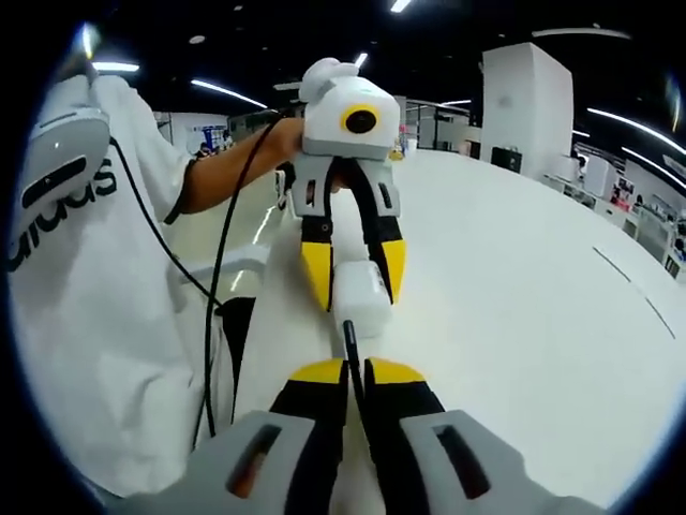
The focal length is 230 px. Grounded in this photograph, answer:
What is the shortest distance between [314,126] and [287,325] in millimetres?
155

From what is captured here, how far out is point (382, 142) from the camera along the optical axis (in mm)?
170

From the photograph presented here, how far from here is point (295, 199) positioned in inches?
6.62

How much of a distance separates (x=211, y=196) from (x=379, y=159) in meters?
0.259

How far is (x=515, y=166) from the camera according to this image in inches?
84.41

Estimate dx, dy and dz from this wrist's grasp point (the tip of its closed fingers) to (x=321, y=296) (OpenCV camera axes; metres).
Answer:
(-0.035, -0.031, 0.029)

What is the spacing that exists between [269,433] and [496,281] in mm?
233

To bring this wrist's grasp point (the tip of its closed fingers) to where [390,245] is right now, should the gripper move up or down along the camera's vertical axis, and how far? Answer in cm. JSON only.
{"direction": "up", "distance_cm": 6.9}

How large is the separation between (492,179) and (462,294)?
2.454 ft

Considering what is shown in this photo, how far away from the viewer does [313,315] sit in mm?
173

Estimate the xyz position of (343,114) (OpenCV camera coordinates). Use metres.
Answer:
(-0.009, -0.110, 0.143)

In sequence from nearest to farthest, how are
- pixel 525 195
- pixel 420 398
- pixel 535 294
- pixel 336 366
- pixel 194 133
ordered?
pixel 420 398, pixel 336 366, pixel 535 294, pixel 525 195, pixel 194 133

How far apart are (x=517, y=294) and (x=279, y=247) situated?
273 mm

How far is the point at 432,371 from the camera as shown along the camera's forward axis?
0.128 meters

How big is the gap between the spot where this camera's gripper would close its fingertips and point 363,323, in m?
0.025

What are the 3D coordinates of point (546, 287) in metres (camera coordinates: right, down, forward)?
(0.217, 0.028, 0.189)

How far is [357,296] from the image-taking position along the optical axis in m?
0.145

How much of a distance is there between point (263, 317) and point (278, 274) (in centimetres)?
5.9

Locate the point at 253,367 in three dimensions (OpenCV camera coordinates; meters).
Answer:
(-0.069, 0.071, 0.130)

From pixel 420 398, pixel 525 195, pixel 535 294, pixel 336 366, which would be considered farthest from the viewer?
pixel 525 195

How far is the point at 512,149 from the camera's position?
2.209 m

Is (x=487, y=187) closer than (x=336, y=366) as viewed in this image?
No

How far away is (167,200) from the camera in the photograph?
0.247 m

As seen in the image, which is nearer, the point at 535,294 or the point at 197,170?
the point at 535,294

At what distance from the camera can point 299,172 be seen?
0.569 feet

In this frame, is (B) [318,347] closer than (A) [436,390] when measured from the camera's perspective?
No

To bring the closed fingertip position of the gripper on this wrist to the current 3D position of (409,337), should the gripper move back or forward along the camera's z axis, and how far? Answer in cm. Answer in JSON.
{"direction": "forward", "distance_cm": 2.6}
